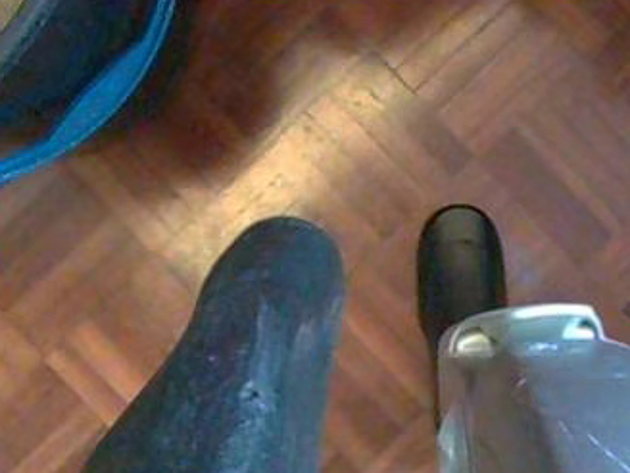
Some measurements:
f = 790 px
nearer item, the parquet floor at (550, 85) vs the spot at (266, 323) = The spot at (266, 323)
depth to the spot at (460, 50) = 0.633m
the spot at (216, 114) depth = 0.657m
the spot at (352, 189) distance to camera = 0.647m
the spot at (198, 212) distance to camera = 0.662m
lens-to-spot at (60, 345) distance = 0.679m
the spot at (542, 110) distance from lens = 0.627m
